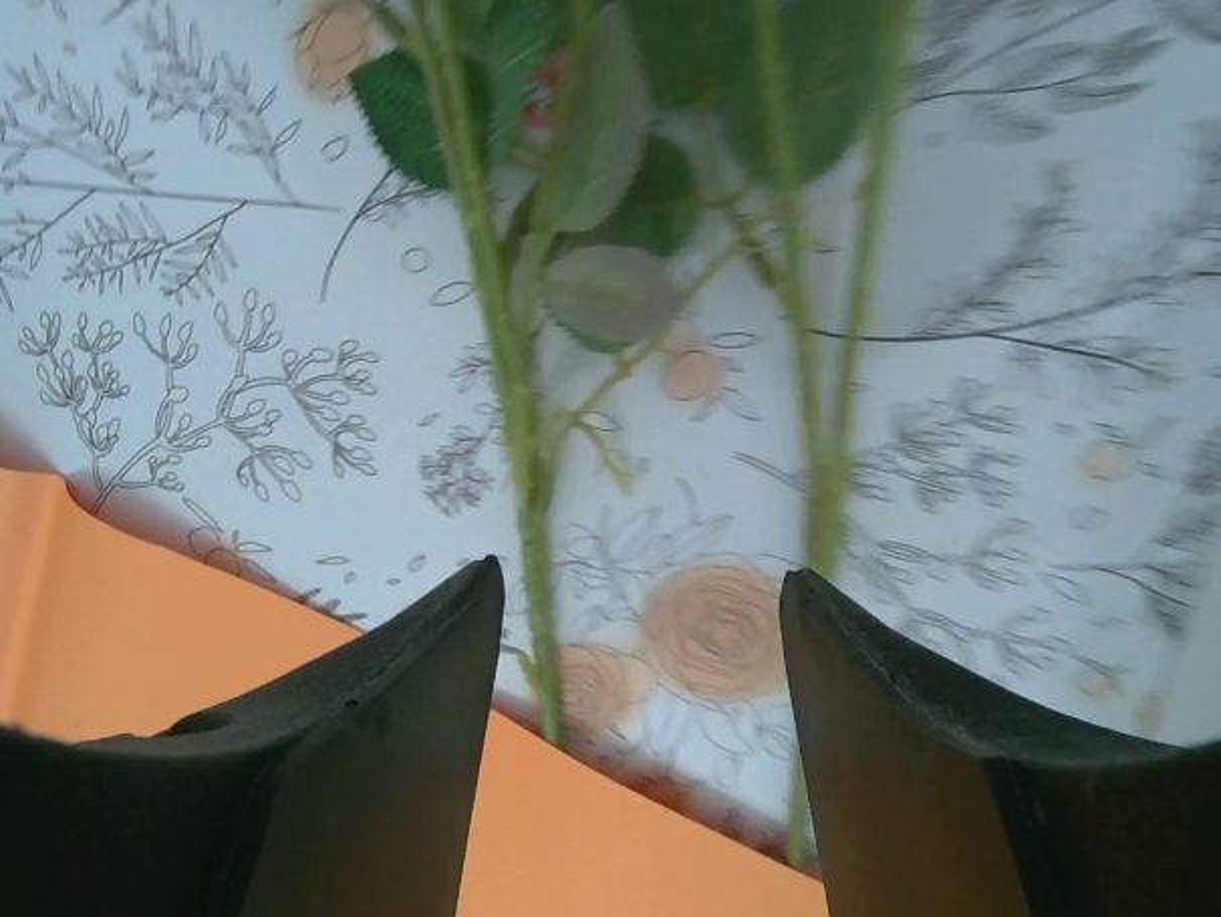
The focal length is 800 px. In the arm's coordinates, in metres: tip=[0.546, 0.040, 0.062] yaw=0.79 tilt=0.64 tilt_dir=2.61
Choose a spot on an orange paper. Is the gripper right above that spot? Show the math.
Orange paper: at (127, 635)
Where the gripper would land: (675, 515)
Offset right in the image ~ -0.158 m
Offset up in the image ~ -0.045 m
Image right, in the arm's axes = (cos(yaw), sin(yaw)) = (cos(0.79), sin(0.79)) = (0.704, 0.710)
Image up, in the arm's axes = (-sin(yaw), cos(yaw)) = (-0.710, 0.704)
Move = offset right * image right + offset up * image up = -0.158 * (0.704, 0.710) + (-0.045) * (-0.710, 0.704) = (-0.079, -0.144) m
Goal = tip + move = (0.546, 0.040) + (-0.079, -0.144) = (0.467, -0.104) m
Length of the move = sqrt((-0.079)**2 + (-0.144)**2) = 0.164 m
Lined up (within 0.02 m)? 0.164 >= 0.02, so no
